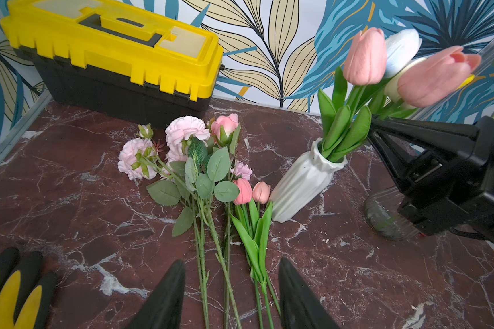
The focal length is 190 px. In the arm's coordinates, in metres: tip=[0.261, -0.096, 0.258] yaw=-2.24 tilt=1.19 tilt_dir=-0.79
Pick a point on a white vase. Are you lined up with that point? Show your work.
White vase: at (304, 181)
Going straight down, the gripper lands at: (181, 309)
Error right in the image ≈ 0.151 m
Error up in the image ≈ 0.141 m
Image right, in the arm's axes = (cos(yaw), sin(yaw)) = (cos(-2.24), sin(-2.24)) = (-0.620, -0.784)
Image up, in the arm's axes = (-sin(yaw), cos(yaw)) = (0.784, -0.620)
Move = error right · image right + error up · image up = 0.151 · (-0.620, -0.784) + 0.141 · (0.784, -0.620) = (0.017, -0.206) m
Goal = tip + move = (0.261, -0.096) + (0.017, -0.206) = (0.278, -0.302) m
Length of the move = √(0.017² + (-0.206)²) = 0.207 m
Lined up (within 0.02 m)? 0.207 ≥ 0.02, so no
